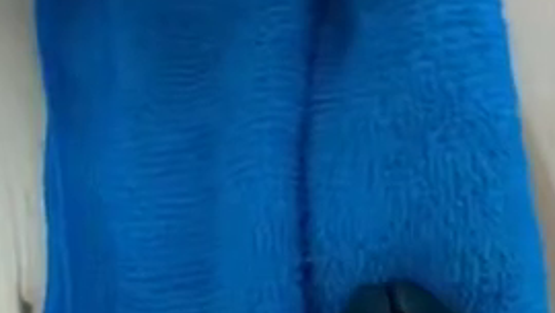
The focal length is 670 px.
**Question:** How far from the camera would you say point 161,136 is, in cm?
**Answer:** 11.6

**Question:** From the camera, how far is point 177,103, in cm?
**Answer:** 11.7

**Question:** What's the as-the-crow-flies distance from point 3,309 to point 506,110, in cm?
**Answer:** 9.3

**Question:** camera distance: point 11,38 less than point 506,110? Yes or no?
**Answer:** no

